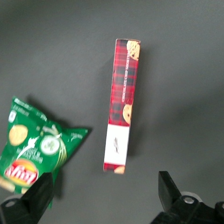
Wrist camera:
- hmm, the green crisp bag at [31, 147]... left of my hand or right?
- Left.
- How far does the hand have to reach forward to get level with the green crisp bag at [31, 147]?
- 18.6 cm.
